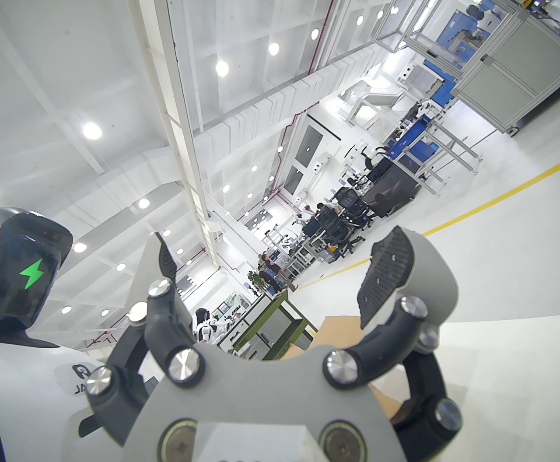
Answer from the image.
Relative to the camera, is point 314,222 nearer than point 296,182?

Yep

Need depth of point 438,200 from the camera. Report lengths in metres.

2.55 meters

Depth to point 232,298, please. Report lengths in metres.

6.45 meters

Estimate how far point 438,200 lies from point 247,243 in the physical scene. Report lengths in metres.

4.64 meters

From the viewpoint of this shot, is point 247,243 under 8.2 meters away?

Yep

How big is the depth gap between point 347,34 and point 80,393? Report lengths in metres.

5.08 meters

